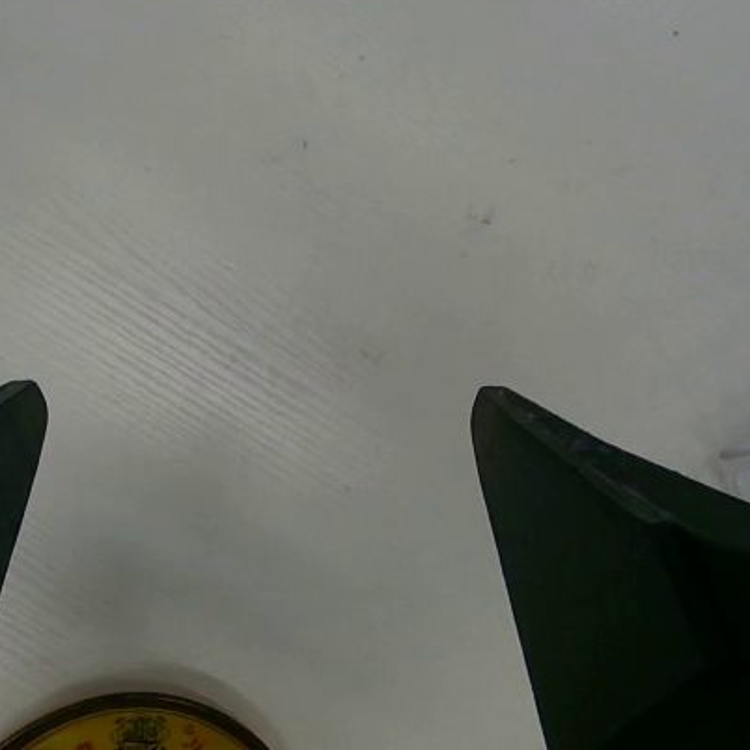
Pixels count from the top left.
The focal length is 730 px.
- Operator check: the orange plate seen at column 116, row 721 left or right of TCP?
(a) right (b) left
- (b) left
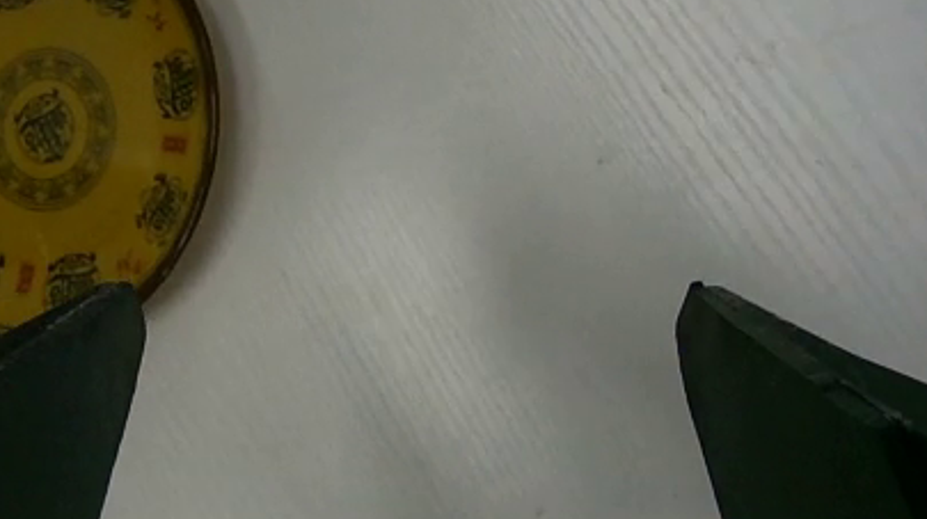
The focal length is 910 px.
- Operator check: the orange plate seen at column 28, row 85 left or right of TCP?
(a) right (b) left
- (b) left
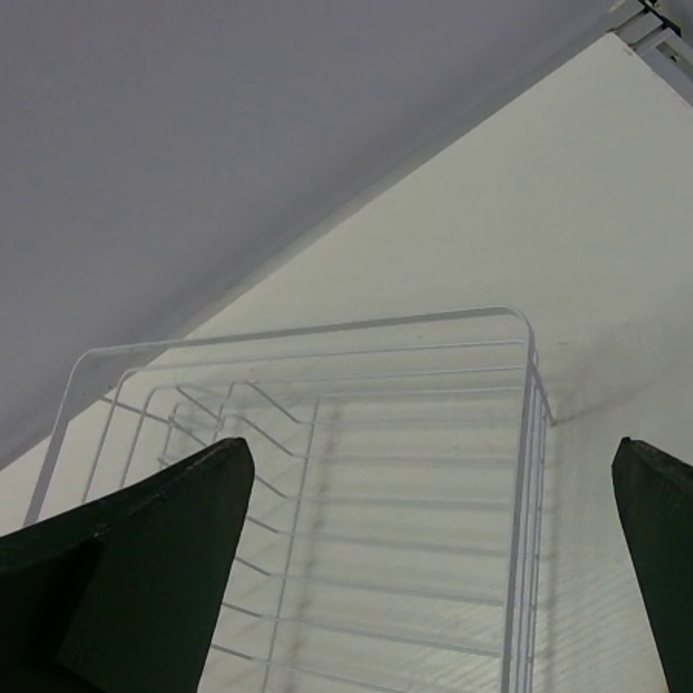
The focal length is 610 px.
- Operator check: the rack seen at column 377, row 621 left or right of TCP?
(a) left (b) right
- (a) left
